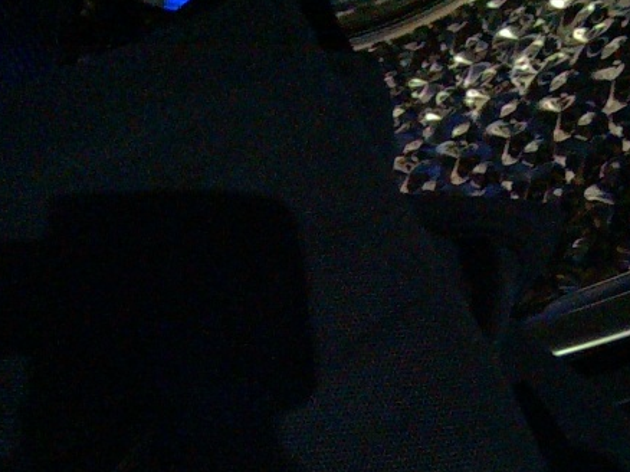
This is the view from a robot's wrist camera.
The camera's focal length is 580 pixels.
If the gripper moves 36cm in the direction it points, is it still short of the drum near x=607, y=98, or not? (Y/N)
N.
What translation, sideways and vertical only, points the jaws at the clothes near x=363, y=402?
Left: 0.8cm; up: 0.5cm.
Give the vertical distance between the gripper's pointing direction and the drum near x=607, y=98 in the hand-mounted camera view.
Up: 1.5cm.
